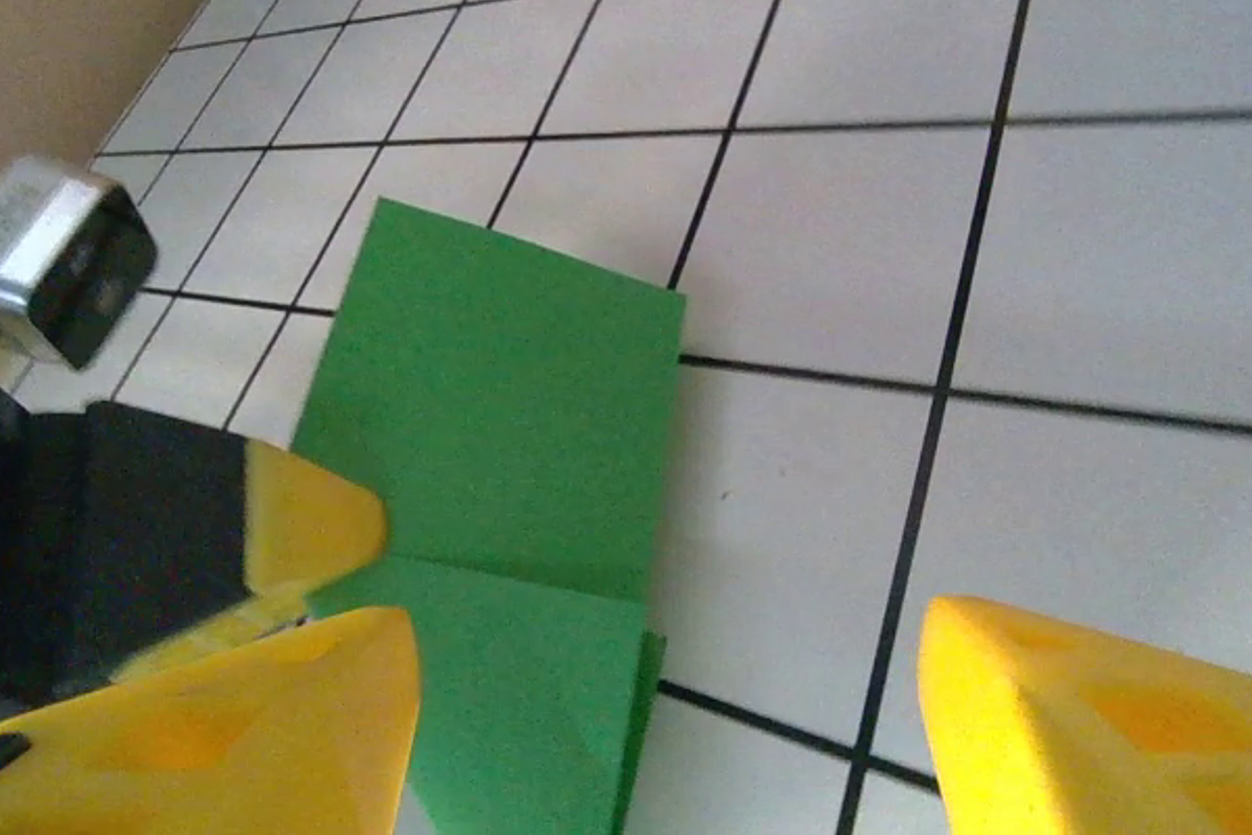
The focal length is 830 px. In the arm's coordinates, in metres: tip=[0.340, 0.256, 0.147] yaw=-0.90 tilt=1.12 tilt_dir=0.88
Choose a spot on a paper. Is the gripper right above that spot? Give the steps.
Paper: at (510, 397)
Going straight down, the gripper lands at: (897, 785)
Gap right in the picture ≈ -0.080 m
Gap up in the picture ≈ 0.098 m
Picture right, in the arm's axes = (cos(yaw), sin(yaw)) = (cos(-0.90), sin(-0.90)) = (0.622, -0.783)
Picture up, in the arm's axes = (-sin(yaw), cos(yaw)) = (0.783, 0.622)
Move = gap right × picture right + gap up × picture up = -0.080 × (0.622, -0.783) + 0.098 × (0.783, 0.622) = (0.027, 0.124) m
Goal = tip + move = (0.340, 0.256) + (0.027, 0.124) = (0.367, 0.380) m
Distance to move = √(0.027² + 0.124²) = 0.127 m
Lined up (within 0.02 m)? 0.127 ≥ 0.02, so no
